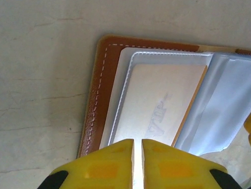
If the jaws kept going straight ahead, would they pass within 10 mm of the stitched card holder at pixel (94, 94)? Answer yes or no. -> no
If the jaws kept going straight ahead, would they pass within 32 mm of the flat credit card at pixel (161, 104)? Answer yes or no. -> yes
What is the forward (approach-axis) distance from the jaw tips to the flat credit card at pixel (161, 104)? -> 2.8 cm
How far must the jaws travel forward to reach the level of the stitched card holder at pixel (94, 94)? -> 1.1 cm
